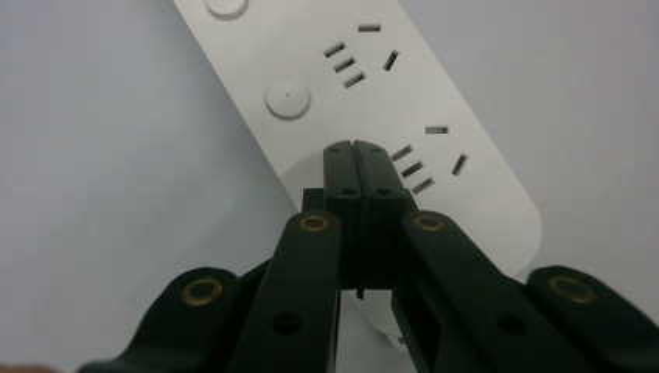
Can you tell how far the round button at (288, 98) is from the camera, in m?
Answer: The depth of the round button at (288, 98) is 0.112m.
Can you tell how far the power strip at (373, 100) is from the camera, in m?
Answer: The depth of the power strip at (373, 100) is 0.114m.
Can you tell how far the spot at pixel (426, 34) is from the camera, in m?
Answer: The depth of the spot at pixel (426, 34) is 0.150m.
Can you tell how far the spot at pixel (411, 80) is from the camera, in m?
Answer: The depth of the spot at pixel (411, 80) is 0.115m.
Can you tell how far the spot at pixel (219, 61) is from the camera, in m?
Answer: The depth of the spot at pixel (219, 61) is 0.116m.
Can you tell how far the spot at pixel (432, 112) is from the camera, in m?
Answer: The depth of the spot at pixel (432, 112) is 0.113m.
